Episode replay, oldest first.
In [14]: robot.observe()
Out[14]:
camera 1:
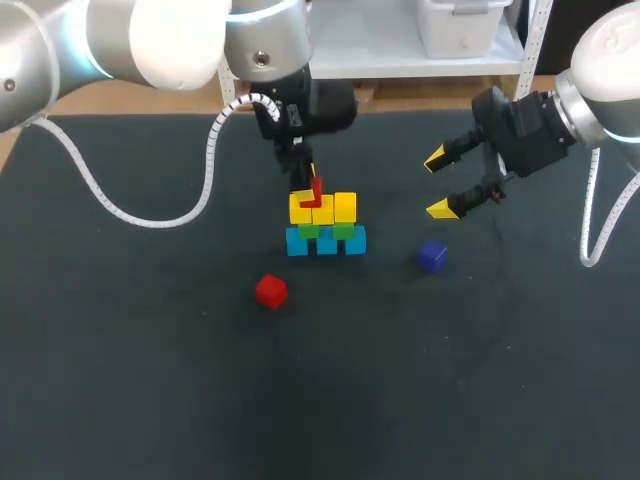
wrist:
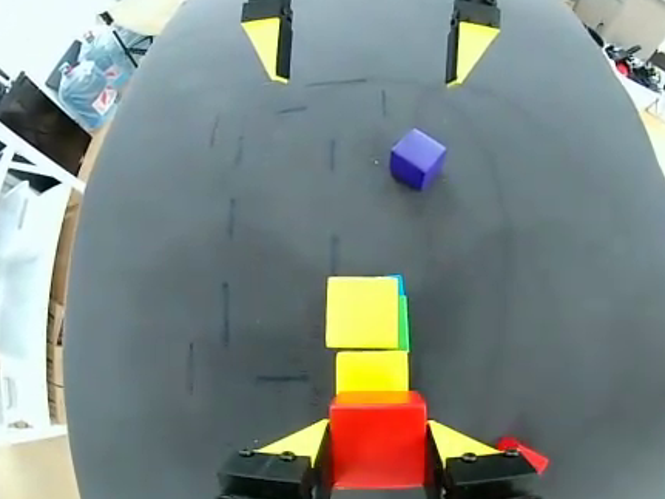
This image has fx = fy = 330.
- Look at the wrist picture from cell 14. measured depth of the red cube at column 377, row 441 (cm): 9
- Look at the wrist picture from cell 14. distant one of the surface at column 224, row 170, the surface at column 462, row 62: surface at column 224, row 170
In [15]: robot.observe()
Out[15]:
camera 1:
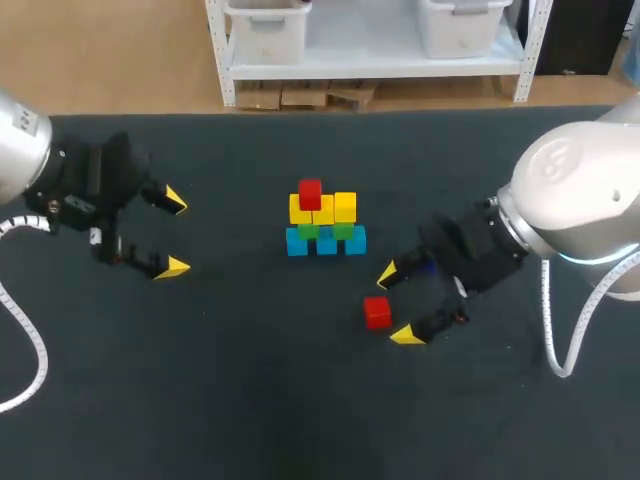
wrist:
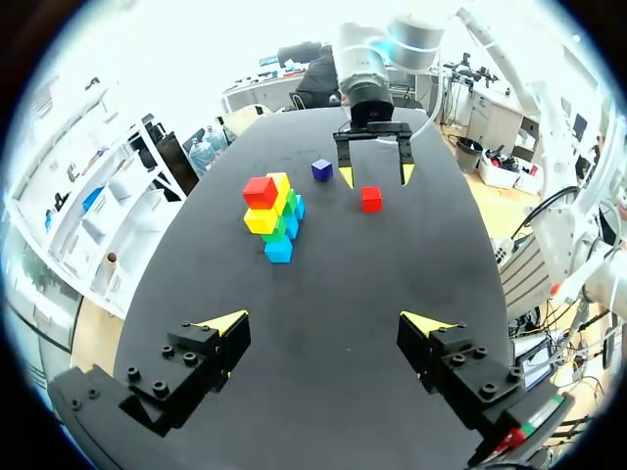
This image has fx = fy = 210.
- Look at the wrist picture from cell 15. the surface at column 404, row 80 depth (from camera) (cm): 180
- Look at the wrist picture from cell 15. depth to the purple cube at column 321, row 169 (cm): 39
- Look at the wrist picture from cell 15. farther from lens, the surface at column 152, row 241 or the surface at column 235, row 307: surface at column 152, row 241
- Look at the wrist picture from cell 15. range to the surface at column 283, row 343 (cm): 23
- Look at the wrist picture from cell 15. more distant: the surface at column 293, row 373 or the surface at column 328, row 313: surface at column 328, row 313
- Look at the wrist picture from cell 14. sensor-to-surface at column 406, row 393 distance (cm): 11
